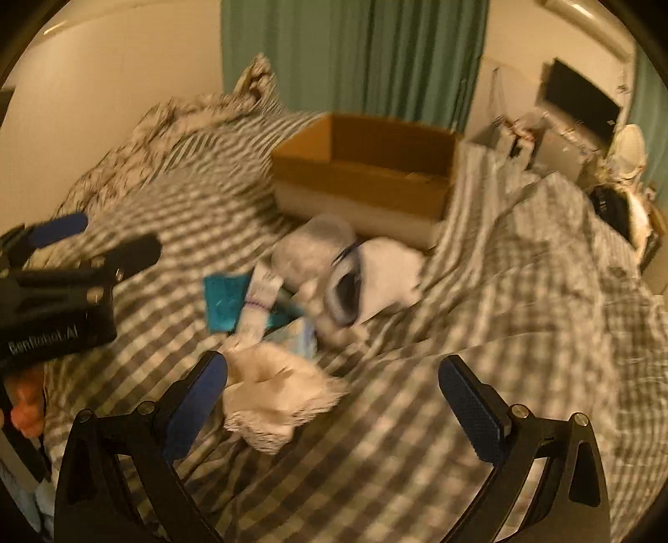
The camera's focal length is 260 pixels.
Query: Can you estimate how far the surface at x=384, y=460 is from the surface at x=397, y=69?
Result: About 242.2 cm, straight-line.
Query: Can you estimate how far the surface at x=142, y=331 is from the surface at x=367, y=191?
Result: About 25.2 cm, straight-line.
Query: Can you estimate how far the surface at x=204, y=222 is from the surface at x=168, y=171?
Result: About 20.9 cm, straight-line.
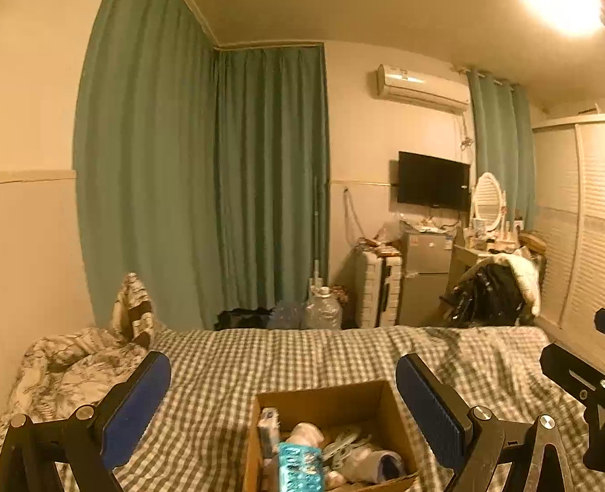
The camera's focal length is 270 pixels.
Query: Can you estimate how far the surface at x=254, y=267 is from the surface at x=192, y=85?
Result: About 156.8 cm, straight-line.
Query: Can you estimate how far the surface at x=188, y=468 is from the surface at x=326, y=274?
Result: About 208.1 cm, straight-line.
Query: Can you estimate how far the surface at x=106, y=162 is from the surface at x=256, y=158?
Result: About 152.6 cm, straight-line.
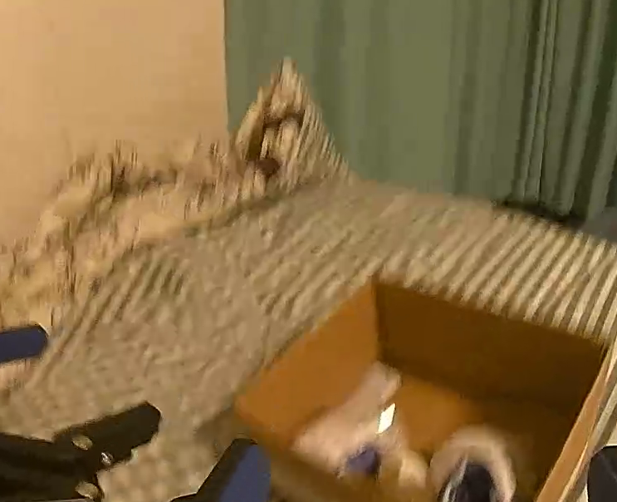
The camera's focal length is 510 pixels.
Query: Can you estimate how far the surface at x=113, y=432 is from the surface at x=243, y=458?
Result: About 10.1 cm, straight-line.
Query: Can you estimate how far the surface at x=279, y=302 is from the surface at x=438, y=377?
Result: About 21.7 cm, straight-line.
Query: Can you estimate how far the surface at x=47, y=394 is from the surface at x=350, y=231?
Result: About 45.0 cm, straight-line.
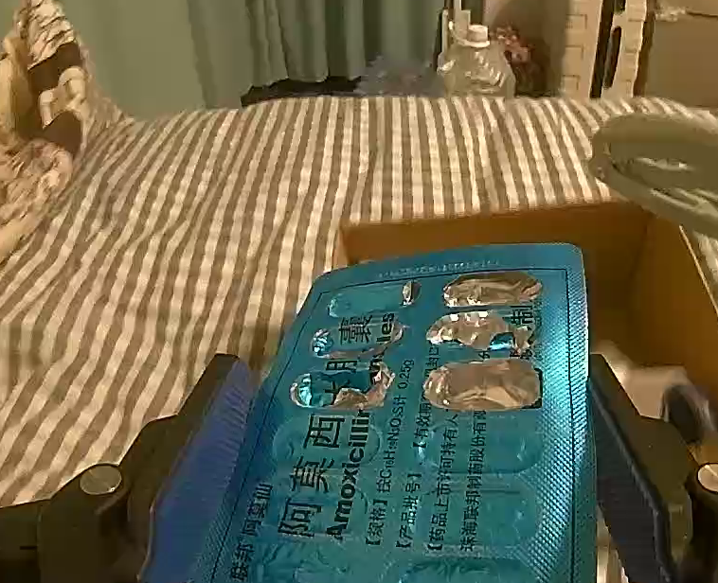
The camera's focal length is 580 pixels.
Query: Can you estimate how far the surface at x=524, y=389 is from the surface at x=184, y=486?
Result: About 6.2 cm, straight-line.
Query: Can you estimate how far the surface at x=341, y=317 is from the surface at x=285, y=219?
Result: About 39.2 cm, straight-line.
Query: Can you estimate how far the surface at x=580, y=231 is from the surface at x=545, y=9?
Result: About 184.1 cm, straight-line.
